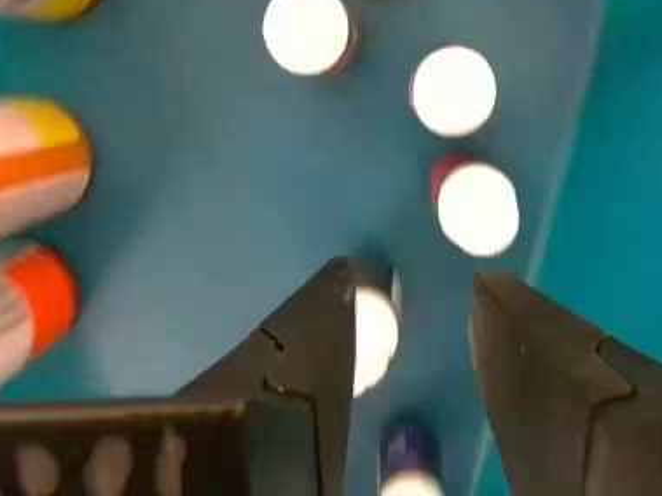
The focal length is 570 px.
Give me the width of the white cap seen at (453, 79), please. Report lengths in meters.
0.018 m
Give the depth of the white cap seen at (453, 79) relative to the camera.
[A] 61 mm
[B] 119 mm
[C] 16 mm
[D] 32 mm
[B] 119 mm
